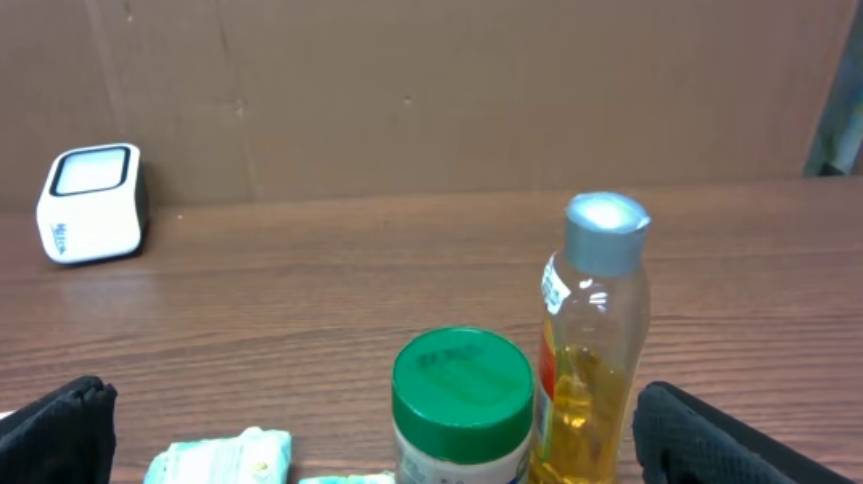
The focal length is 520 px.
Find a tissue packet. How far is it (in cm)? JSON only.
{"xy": [226, 471], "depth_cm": 25.8}
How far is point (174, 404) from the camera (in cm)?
34.5
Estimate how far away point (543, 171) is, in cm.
62.1
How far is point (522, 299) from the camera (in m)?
0.430
